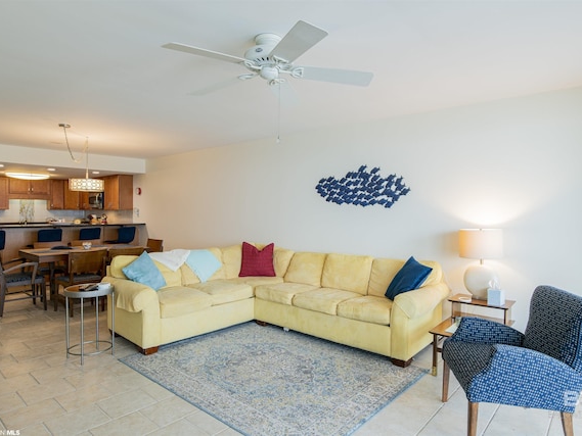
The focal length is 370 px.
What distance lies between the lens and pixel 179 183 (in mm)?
7121

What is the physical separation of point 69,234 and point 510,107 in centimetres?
770

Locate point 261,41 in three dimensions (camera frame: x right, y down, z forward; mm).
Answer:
(-184, -1107, 2313)

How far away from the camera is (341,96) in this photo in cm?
357

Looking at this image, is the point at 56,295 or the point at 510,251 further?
the point at 56,295

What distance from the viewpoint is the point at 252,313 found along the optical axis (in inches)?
177

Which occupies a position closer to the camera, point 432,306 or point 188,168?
point 432,306

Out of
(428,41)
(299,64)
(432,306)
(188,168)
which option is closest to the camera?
(428,41)

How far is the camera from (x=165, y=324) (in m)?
3.68

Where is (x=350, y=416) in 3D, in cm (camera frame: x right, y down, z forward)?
(40, 133, 246)

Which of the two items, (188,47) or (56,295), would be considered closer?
(188,47)

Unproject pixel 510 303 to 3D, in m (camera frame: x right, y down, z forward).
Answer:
(1.99, 0.78, 3.26)

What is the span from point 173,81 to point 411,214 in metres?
2.79

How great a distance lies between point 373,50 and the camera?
2.50 metres

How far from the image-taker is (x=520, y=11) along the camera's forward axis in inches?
78.4

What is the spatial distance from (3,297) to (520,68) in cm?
610

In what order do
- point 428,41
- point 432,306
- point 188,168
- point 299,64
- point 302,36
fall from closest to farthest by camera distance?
point 302,36
point 428,41
point 299,64
point 432,306
point 188,168

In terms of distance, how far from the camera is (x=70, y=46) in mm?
2513

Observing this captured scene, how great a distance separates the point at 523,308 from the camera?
3.43 meters

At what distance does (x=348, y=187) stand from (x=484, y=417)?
2.86 m

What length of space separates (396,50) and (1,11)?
2344 millimetres

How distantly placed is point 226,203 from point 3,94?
3258mm

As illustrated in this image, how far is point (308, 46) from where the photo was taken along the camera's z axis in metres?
1.93
